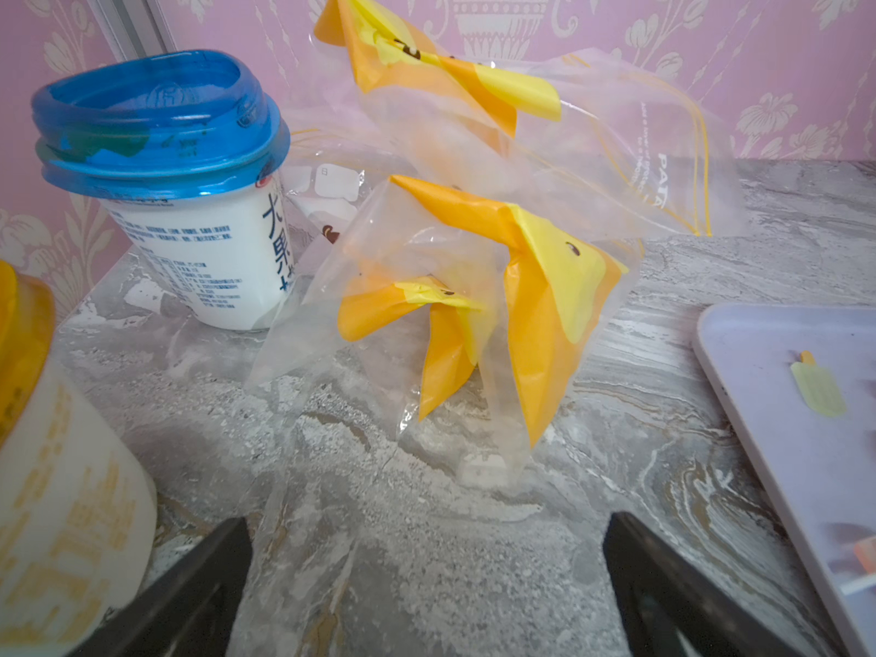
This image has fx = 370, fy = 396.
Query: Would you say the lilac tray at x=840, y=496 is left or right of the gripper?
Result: Right
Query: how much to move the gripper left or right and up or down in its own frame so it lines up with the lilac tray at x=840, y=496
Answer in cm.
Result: Right by 17.2 cm and down by 4.2 cm
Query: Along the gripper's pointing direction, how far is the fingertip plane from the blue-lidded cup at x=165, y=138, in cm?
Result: 9.2 cm
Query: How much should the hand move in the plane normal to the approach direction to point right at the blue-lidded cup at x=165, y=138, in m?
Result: Left by 0.100 m and up by 0.084 m
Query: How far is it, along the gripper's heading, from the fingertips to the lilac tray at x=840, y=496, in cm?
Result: 4.4 cm
